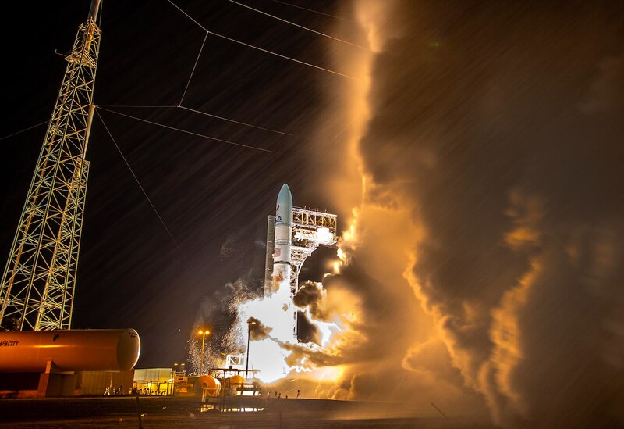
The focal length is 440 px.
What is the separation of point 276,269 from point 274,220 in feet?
26.0

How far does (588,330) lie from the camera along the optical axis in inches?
609

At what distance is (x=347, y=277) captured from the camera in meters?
33.9

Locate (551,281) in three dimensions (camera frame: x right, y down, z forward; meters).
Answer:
(8.79, 2.46, 16.14)

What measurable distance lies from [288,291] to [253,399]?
33129mm

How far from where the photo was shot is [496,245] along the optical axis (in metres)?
17.7

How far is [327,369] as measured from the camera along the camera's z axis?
4656cm

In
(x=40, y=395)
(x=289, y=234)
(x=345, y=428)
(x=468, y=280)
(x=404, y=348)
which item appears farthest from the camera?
(x=289, y=234)

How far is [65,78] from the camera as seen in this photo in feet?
165

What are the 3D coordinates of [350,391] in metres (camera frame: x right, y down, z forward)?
(2.87, 13.08, 32.69)

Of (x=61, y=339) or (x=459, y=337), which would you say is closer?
(x=459, y=337)

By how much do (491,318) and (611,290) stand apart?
14.0 feet

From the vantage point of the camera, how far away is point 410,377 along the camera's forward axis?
24031 mm

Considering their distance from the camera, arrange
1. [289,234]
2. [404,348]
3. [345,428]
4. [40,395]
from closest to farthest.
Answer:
[345,428] → [404,348] → [40,395] → [289,234]

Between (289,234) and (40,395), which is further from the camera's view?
(289,234)

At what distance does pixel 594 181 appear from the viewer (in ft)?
53.2

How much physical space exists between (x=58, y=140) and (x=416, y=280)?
43.4 meters

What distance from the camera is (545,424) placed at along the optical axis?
1580cm

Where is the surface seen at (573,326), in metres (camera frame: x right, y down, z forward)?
(9.34, 3.98, 15.73)

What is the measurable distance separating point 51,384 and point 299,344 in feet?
101

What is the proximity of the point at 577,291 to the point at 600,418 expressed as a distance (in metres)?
4.38

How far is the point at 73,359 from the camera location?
29984mm
